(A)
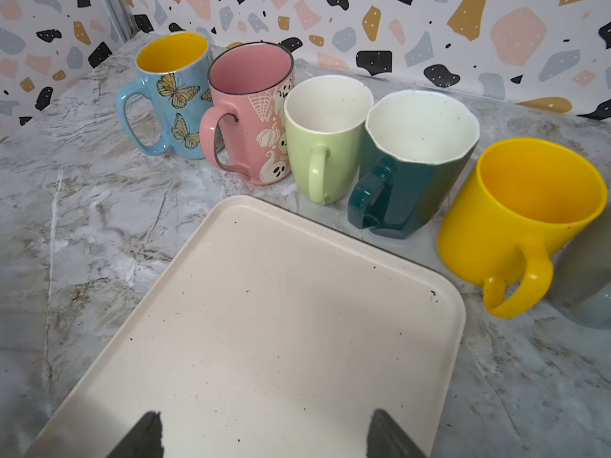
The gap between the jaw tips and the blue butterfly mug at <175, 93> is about 34.0 cm.
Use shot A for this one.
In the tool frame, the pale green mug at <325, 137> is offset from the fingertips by 5.6 cm right, 5.0 cm up and 21.8 cm forward.
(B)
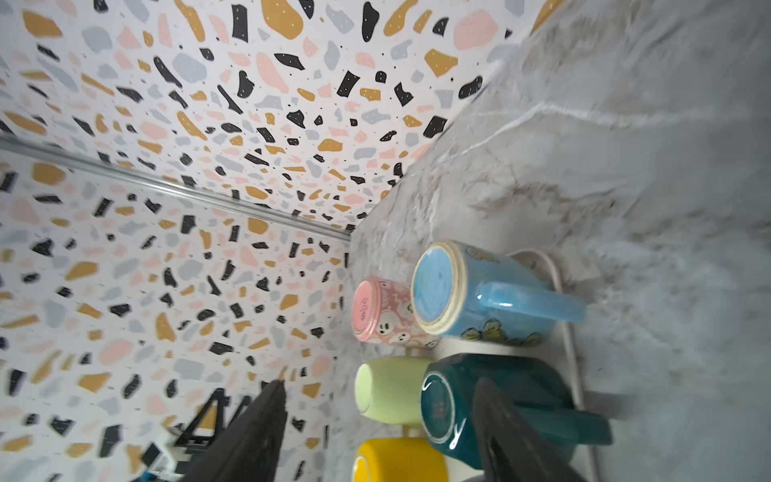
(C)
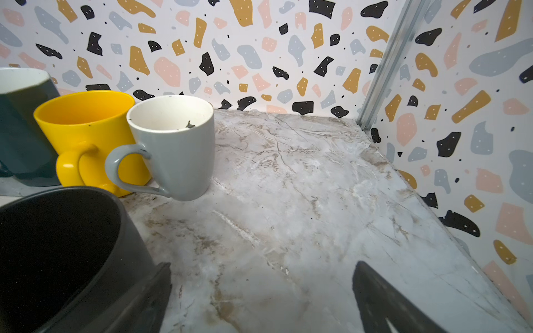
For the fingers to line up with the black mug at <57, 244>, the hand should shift 13.7 cm left.
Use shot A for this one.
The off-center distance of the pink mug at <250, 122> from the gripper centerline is 1.0 cm left.
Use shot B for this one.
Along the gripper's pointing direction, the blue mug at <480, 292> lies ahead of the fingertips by 11.1 cm.
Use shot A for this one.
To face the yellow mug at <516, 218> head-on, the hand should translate 17.3 cm right and 1.2 cm up.
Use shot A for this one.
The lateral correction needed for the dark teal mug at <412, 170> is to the right.
